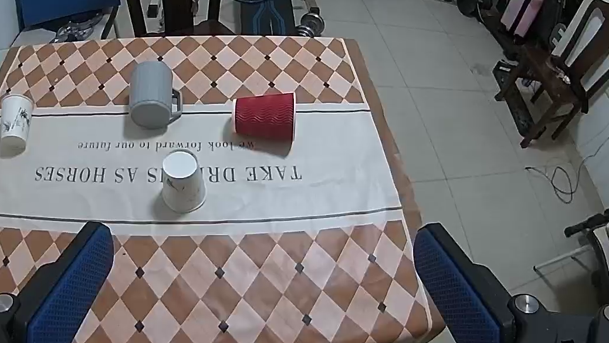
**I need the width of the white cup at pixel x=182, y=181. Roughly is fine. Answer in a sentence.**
The width of the white cup at pixel x=182, y=181 is 0.06m.

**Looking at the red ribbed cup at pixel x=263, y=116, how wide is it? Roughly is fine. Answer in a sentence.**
The estimated width of the red ribbed cup at pixel x=263, y=116 is 0.11m.

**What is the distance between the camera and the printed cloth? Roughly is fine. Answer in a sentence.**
The camera depth at the printed cloth is 0.62m.

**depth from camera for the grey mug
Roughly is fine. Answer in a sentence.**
The grey mug is at a depth of 0.61m.

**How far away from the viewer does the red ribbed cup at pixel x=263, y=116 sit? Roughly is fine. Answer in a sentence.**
Measured from the camera, the red ribbed cup at pixel x=263, y=116 is 0.62m away.

